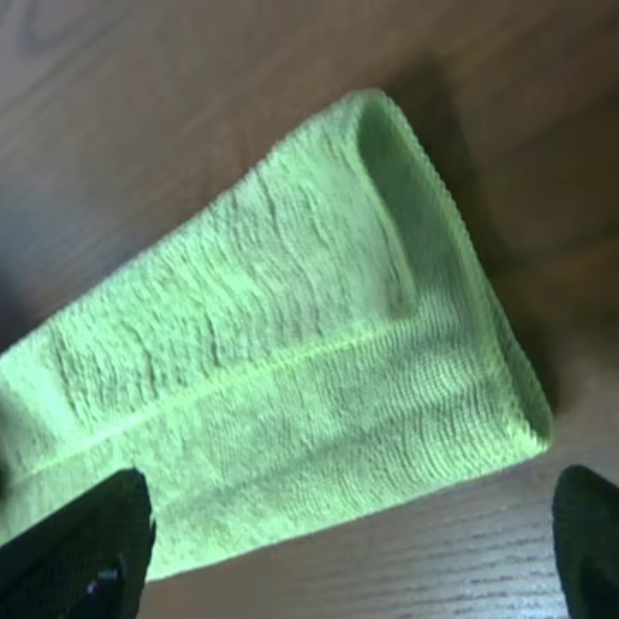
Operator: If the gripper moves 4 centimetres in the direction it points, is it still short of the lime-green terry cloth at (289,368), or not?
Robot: Yes
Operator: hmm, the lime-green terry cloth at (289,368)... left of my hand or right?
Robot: left
